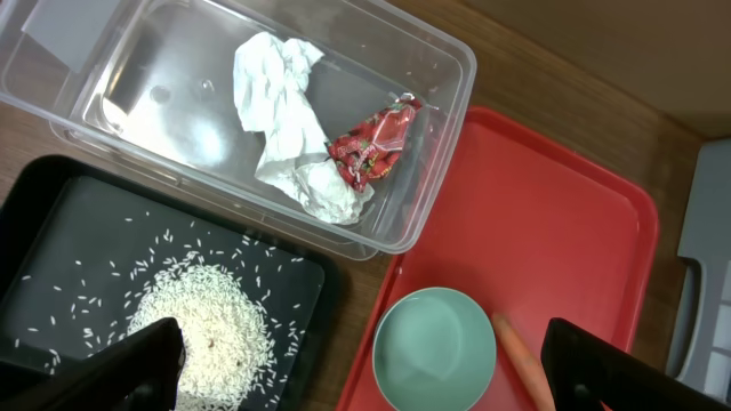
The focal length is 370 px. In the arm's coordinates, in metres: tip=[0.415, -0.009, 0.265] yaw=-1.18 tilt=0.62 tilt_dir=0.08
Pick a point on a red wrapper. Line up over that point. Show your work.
Red wrapper: pixel (363, 152)
Going straight down, the gripper lands at: (305, 275)
Error right in the picture ≈ 0.052 m
Error up in the picture ≈ 0.118 m
Picture right, in the arm's axes = (cos(yaw), sin(yaw)) = (cos(-1.18), sin(-1.18)) = (0.381, -0.925)
Picture up, in the arm's axes = (-sin(yaw), cos(yaw)) = (0.925, 0.381)
Move = error right × picture right + error up × picture up = 0.052 × (0.381, -0.925) + 0.118 × (0.925, 0.381) = (0.129, -0.003) m
New position = tip + move = (0.415, -0.009) + (0.129, -0.003) = (0.544, -0.012) m
Length of the move = √(0.129² + (-0.003)²) = 0.129 m
Lined up already (within 0.02 m)? 0.129 ≥ 0.02, so no
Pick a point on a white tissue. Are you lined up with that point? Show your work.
White tissue: pixel (272, 63)
Going straight down, the gripper lands at: (305, 275)
Error right in the picture ≈ -0.036 m
Error up in the picture ≈ 0.191 m
Picture right, in the arm's axes = (cos(yaw), sin(yaw)) = (cos(-1.18), sin(-1.18)) = (0.381, -0.925)
Picture up, in the arm's axes = (-sin(yaw), cos(yaw)) = (0.925, 0.381)
Move = error right × picture right + error up × picture up = -0.036 × (0.381, -0.925) + 0.191 × (0.925, 0.381) = (0.163, 0.106) m
New position = tip + move = (0.415, -0.009) + (0.163, 0.106) = (0.578, 0.097) m
Length of the move = √(0.163² + 0.106²) = 0.194 m
Lined up (within 0.02 m)? 0.194 ≥ 0.02, so no
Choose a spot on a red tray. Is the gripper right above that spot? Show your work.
Red tray: pixel (539, 235)
Going straight down, the gripper lands at: (305, 275)
Error right in the picture ≈ 0.263 m
Error up in the picture ≈ 0.043 m
Picture right, in the arm's axes = (cos(yaw), sin(yaw)) = (cos(-1.18), sin(-1.18)) = (0.381, -0.925)
Picture up, in the arm's axes = (-sin(yaw), cos(yaw)) = (0.925, 0.381)
Move = error right × picture right + error up × picture up = 0.263 × (0.381, -0.925) + 0.043 × (0.925, 0.381) = (0.140, -0.227) m
New position = tip + move = (0.415, -0.009) + (0.140, -0.227) = (0.555, -0.236) m
Length of the move = √(0.140² + (-0.227)²) = 0.267 m
Lined up (within 0.02 m)? 0.267 ≥ 0.02, so no
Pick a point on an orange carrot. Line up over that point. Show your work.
Orange carrot: pixel (527, 364)
Going straight down, the gripper lands at: (305, 275)
Error right in the picture ≈ 0.224 m
Error up in the picture ≈ -0.090 m
Picture right, in the arm's axes = (cos(yaw), sin(yaw)) = (cos(-1.18), sin(-1.18)) = (0.381, -0.925)
Picture up, in the arm's axes = (-sin(yaw), cos(yaw)) = (0.925, 0.381)
Move = error right × picture right + error up × picture up = 0.224 × (0.381, -0.925) + (-0.090) × (0.925, 0.381) = (0.002, -0.241) m
New position = tip + move = (0.415, -0.009) + (0.002, -0.241) = (0.417, -0.250) m
Length of the move = √(0.002² + (-0.241)²) = 0.241 m
Lined up already (within 0.02 m)? 0.241 ≥ 0.02, so no
